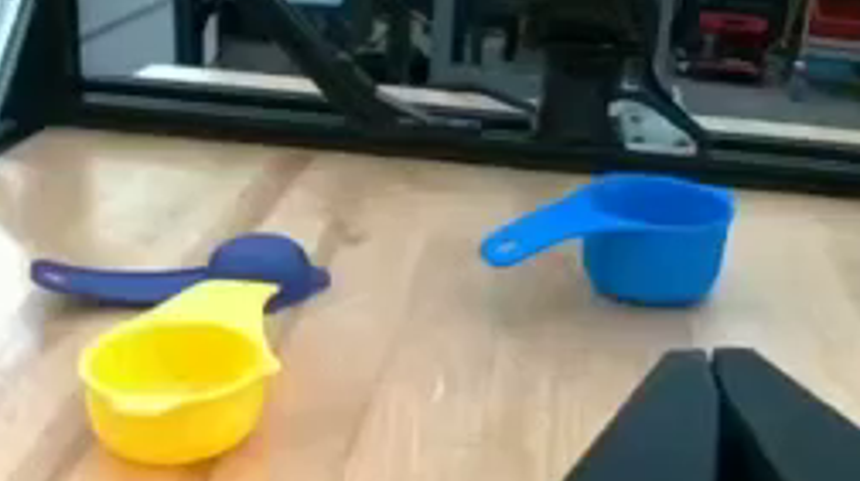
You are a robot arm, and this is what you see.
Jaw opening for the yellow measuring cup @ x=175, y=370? 6.7 cm.
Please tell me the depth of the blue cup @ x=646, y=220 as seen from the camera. 59.0 cm.
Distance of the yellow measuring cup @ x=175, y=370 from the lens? 42.6 cm.
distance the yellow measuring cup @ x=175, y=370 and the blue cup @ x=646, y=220 25.7 cm.
